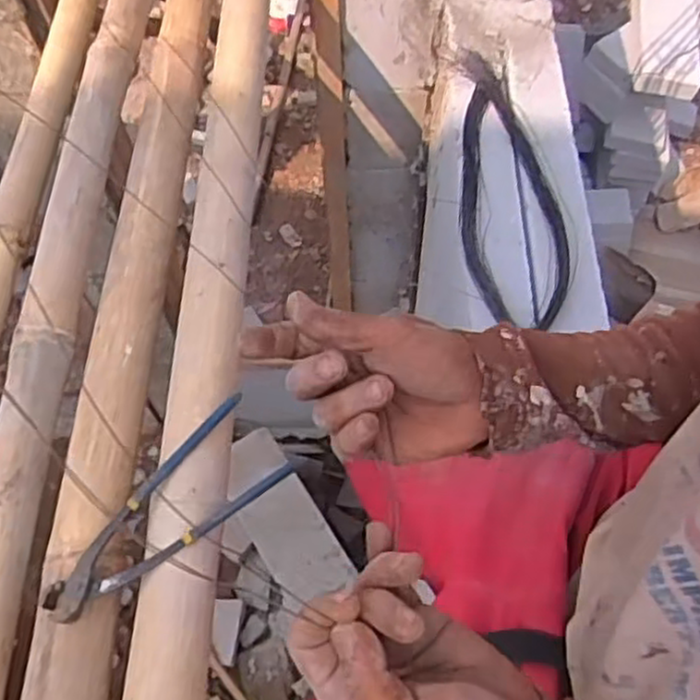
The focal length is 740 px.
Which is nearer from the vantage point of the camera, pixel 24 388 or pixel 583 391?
pixel 583 391

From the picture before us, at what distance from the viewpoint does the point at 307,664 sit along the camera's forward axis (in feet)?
1.108

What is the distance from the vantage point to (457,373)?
1.239 feet

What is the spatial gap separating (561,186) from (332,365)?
642 millimetres

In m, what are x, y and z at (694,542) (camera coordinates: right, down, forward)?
(0.157, 0.087, 0.334)

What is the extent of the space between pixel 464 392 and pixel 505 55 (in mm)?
795

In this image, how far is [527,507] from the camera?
2.037 feet

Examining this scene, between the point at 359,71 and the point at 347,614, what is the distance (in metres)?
1.106

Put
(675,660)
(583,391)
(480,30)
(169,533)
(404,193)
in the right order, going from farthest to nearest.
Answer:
(404,193) > (480,30) > (169,533) > (583,391) > (675,660)

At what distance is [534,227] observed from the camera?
861mm

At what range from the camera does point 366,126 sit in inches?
54.43

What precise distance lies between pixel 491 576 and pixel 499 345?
0.274 metres

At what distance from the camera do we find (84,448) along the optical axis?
2.211ft

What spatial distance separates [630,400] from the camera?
1.355 feet

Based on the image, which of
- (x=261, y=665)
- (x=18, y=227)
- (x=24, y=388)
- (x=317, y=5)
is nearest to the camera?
(x=24, y=388)

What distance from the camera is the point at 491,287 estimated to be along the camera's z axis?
0.830 meters

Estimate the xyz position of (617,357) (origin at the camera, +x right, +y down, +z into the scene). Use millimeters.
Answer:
(151, 4, 414)

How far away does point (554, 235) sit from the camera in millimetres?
864

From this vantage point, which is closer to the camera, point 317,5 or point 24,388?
point 24,388

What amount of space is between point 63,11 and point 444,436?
0.822 m

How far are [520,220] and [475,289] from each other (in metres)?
0.134

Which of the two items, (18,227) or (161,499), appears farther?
(18,227)

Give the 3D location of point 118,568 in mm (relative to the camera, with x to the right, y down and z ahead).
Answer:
(-191, 181, 627)
